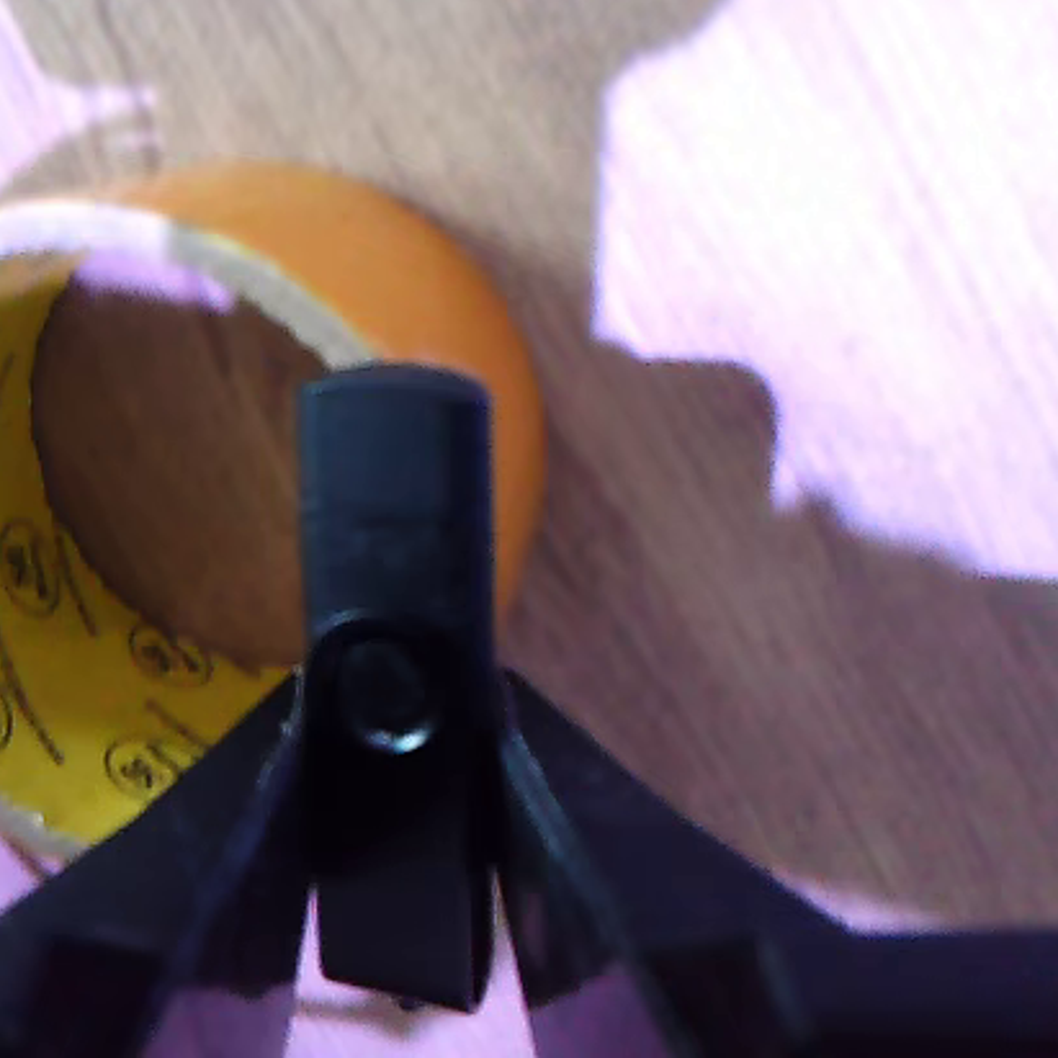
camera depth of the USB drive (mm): 111
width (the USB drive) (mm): 19
